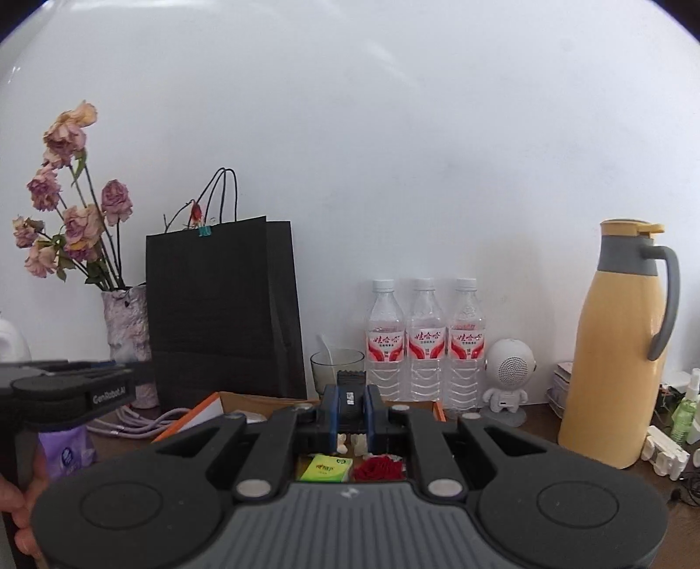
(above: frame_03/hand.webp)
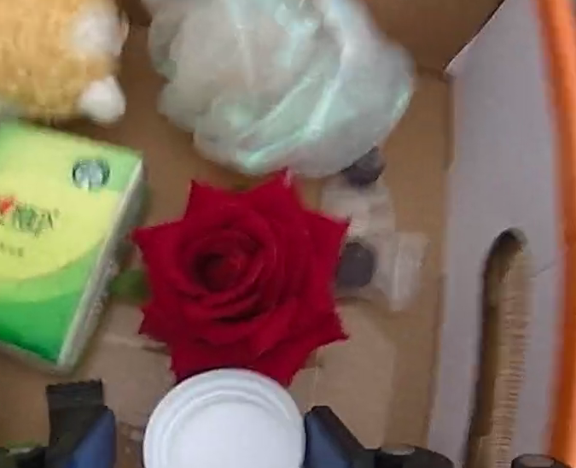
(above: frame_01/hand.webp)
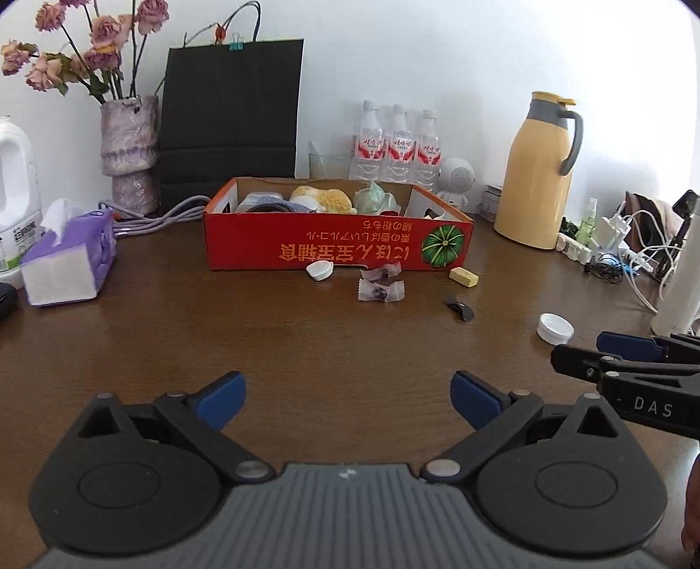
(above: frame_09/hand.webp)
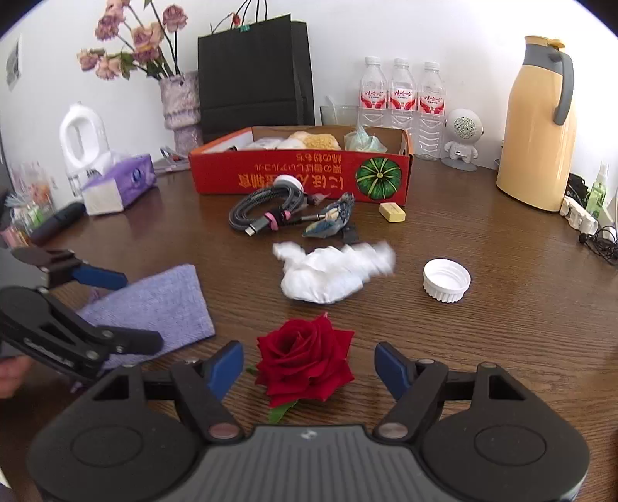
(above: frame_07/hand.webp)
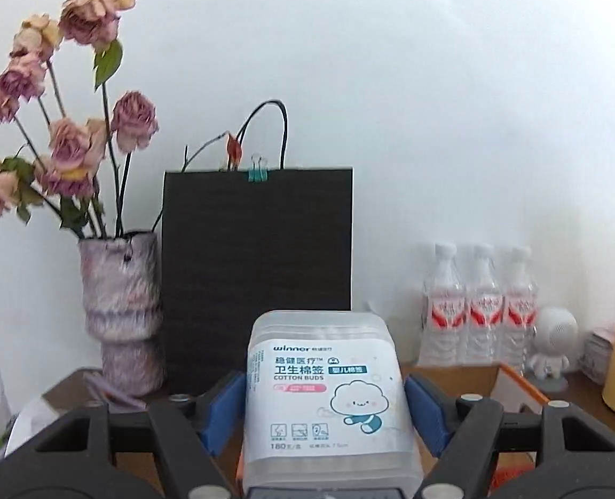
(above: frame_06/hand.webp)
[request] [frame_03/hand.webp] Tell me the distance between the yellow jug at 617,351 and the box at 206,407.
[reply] ~0.541 metres
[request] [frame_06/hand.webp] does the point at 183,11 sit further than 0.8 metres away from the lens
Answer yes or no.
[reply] no
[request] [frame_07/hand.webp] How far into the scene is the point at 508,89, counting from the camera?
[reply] ~0.416 metres
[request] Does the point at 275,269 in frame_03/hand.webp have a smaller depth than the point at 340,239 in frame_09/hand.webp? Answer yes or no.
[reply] no
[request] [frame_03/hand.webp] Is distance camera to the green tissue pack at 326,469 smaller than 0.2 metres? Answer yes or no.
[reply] no
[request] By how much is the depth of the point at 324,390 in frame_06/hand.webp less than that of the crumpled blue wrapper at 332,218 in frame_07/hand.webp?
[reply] 0.156 metres
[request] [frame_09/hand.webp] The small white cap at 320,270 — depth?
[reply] ~0.361 metres
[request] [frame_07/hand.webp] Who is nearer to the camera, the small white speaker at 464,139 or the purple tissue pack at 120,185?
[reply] the purple tissue pack
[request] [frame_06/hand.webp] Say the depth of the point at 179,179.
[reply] ~0.498 metres
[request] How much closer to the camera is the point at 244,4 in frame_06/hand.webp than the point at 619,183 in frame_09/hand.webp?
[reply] 0.201 metres
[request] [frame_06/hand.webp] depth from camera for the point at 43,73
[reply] ~0.352 metres
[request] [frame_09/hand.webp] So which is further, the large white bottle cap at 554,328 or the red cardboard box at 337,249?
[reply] the red cardboard box
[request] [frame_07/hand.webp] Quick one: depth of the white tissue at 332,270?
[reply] ~0.218 metres
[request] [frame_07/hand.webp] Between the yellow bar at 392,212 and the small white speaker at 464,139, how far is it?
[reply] ~0.350 metres
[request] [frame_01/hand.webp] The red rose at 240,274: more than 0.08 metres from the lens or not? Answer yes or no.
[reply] yes
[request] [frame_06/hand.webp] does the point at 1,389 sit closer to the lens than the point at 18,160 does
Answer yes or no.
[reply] yes
